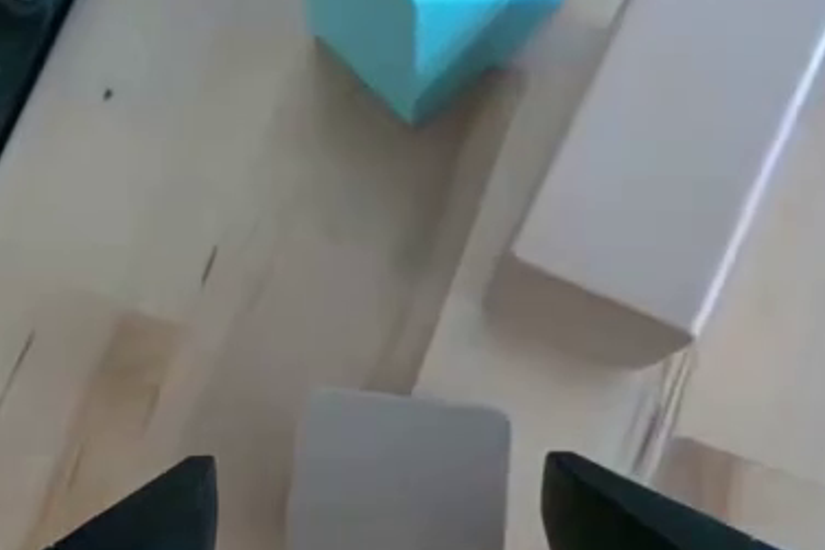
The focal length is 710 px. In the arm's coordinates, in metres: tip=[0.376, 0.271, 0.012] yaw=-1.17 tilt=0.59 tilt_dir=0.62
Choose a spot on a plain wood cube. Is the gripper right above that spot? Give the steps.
Plain wood cube: at (399, 509)
Going straight down, the gripper lands at: (388, 481)
Gap right in the image ≈ 0.002 m
Gap up in the image ≈ -0.004 m
Image right, in the arm's axes = (cos(yaw), sin(yaw)) = (cos(-1.17), sin(-1.17)) = (0.390, -0.921)
Image up, in the arm's axes = (-sin(yaw), cos(yaw)) = (0.921, 0.390)
Move = gap right × image right + gap up × image up = 0.002 × (0.390, -0.921) + (-0.004) × (0.921, 0.390) = (-0.003, -0.003) m
Target = tip + move = (0.376, 0.271) + (-0.003, -0.003) = (0.373, 0.268) m
Distance to move = √((-0.003)² + (-0.003)²) = 0.004 m
Lined up (within 0.02 m)? 0.004 < 0.02, so yes
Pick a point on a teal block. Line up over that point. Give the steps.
Teal block: at (434, 18)
Going straight down, the gripper lands at: (388, 481)
Gap right in the image ≈ 0.008 m
Gap up in the image ≈ 0.066 m
Image right, in the arm's axes = (cos(yaw), sin(yaw)) = (cos(-1.17), sin(-1.17)) = (0.390, -0.921)
Image up, in the arm's axes = (-sin(yaw), cos(yaw)) = (0.921, 0.390)
Move = gap right × image right + gap up × image up = 0.008 × (0.390, -0.921) + 0.066 × (0.921, 0.390) = (0.064, 0.018) m
Target = tip + move = (0.376, 0.271) + (0.064, 0.018) = (0.440, 0.289) m
Distance to move = √(0.064² + 0.018²) = 0.066 m
Lined up before moving (within 0.02 m)? 0.066 ≥ 0.02, so no
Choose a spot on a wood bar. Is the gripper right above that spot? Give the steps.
Wood bar: at (692, 152)
Going straight down, the gripper lands at: (388, 481)
Gap right in the image ≈ 0.044 m
Gap up in the image ≈ 0.045 m
Image right, in the arm's axes = (cos(yaw), sin(yaw)) = (cos(-1.17), sin(-1.17)) = (0.390, -0.921)
Image up, in the arm's axes = (-sin(yaw), cos(yaw)) = (0.921, 0.390)
Move = gap right × image right + gap up × image up = 0.044 × (0.390, -0.921) + 0.045 × (0.921, 0.390) = (0.059, -0.023) m
Target = tip + move = (0.376, 0.271) + (0.059, -0.023) = (0.435, 0.248) m
Distance to move = √(0.059² + (-0.023)²) = 0.063 m
Lined up (within 0.02 m)? 0.063 ≥ 0.02, so no
